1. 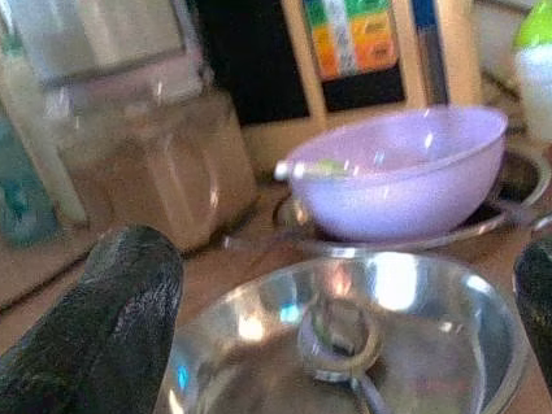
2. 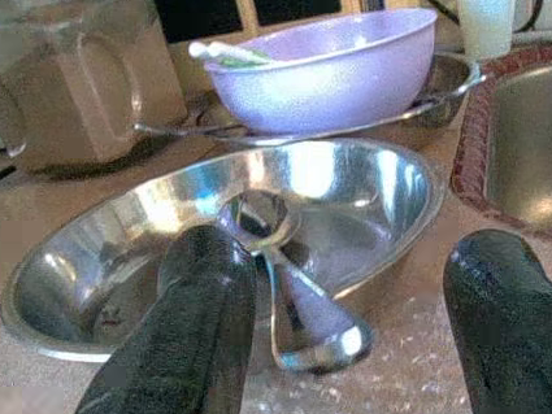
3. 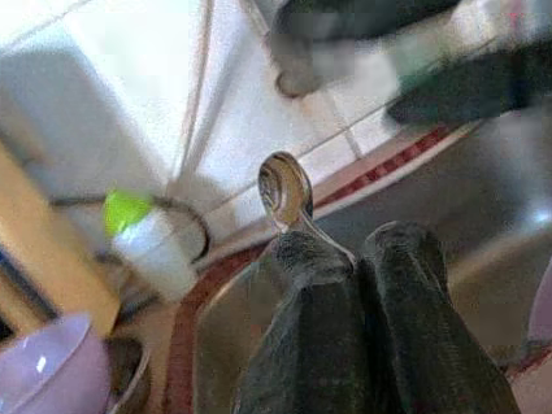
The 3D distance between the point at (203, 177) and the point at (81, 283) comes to one hundred seventy-six millimetres.
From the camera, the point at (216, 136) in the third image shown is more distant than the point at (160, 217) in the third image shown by eighty-one millimetres.
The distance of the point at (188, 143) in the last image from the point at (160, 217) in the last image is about one hundred seven millimetres.
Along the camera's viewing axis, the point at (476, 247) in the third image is five hundred twenty millimetres out.
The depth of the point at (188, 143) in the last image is five hundred fifty-seven millimetres.
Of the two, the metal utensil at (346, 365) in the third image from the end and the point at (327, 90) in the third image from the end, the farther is the point at (327, 90) in the third image from the end.
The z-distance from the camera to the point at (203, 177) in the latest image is five hundred sixty-nine millimetres.
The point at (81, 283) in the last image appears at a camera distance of four hundred fifty millimetres.
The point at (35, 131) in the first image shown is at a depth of five hundred forty-three millimetres.
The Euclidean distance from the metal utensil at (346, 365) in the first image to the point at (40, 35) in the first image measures three hundred two millimetres.
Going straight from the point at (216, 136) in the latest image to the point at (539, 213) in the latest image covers three hundred forty-one millimetres.
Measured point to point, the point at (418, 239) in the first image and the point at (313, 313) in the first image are eighty millimetres apart.
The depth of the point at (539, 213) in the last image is five hundred eight millimetres.
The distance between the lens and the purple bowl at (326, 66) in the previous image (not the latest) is two hundred sixty-nine millimetres.
